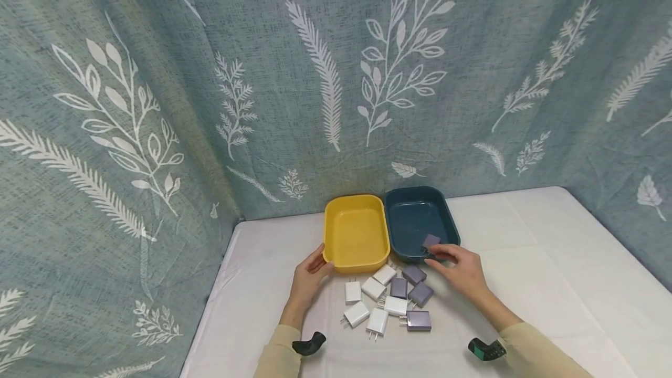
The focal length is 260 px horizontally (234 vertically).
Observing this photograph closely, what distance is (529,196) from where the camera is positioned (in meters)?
0.746

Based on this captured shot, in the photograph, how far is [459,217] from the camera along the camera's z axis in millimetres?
739

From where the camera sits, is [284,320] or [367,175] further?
[367,175]

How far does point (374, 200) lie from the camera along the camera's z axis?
0.742 m

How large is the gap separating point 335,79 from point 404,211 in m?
0.456

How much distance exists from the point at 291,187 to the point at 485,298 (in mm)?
499

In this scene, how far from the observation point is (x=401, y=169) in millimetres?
688

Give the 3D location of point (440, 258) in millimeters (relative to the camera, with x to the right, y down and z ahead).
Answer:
(200, 168, 561)

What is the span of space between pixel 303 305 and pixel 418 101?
0.530 meters

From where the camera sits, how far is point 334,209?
744 millimetres

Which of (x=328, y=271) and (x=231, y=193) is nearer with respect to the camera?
(x=328, y=271)

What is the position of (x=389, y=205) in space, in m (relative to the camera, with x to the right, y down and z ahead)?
(0.129, 0.059, 0.793)

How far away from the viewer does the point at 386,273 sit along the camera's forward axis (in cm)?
60.9

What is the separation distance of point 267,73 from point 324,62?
0.352ft

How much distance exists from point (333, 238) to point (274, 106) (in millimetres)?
401

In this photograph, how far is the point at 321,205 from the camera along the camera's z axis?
788 mm

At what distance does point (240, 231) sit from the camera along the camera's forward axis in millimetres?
792

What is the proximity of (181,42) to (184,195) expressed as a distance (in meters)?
0.312

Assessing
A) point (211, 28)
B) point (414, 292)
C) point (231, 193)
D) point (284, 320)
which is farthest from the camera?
point (231, 193)

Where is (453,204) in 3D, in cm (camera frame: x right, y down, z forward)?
(31.6, 5.5, 77.7)

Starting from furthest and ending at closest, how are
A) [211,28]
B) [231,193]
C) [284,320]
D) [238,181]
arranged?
[231,193] → [238,181] → [284,320] → [211,28]

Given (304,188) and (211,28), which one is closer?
(211,28)

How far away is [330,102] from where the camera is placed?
502 millimetres
